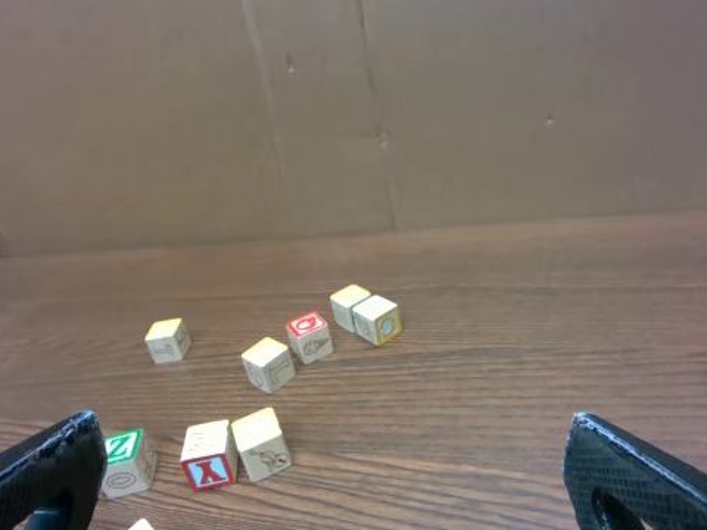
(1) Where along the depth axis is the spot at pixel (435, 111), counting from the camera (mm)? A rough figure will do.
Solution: 565
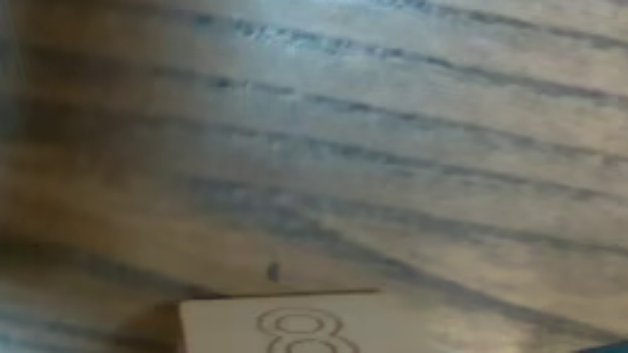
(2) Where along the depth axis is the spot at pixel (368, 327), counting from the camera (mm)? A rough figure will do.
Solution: 101
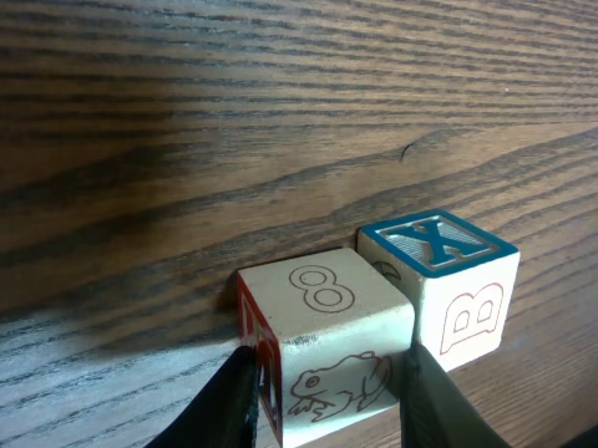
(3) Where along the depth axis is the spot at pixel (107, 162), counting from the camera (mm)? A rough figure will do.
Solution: 78
